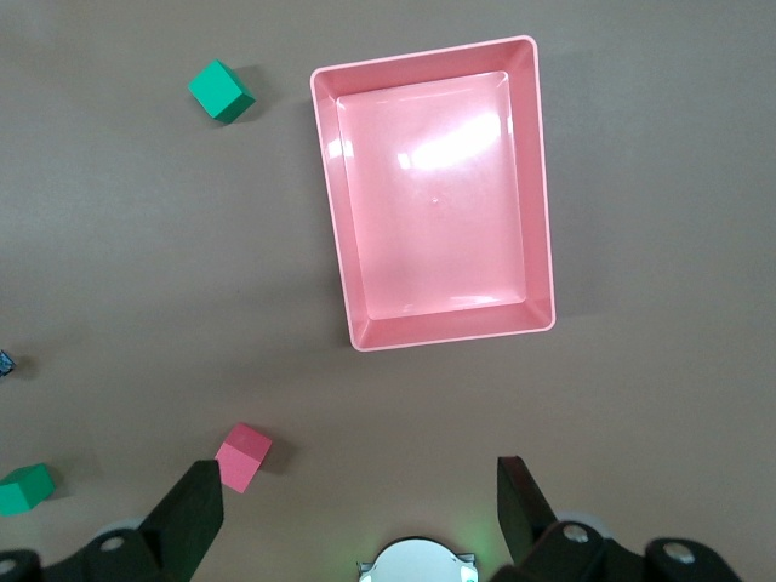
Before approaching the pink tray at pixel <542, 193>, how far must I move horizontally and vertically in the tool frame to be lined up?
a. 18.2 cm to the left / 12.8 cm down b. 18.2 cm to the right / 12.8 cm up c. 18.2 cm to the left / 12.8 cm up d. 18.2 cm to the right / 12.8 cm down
b
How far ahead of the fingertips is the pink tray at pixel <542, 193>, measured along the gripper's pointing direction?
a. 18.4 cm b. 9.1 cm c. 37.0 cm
c
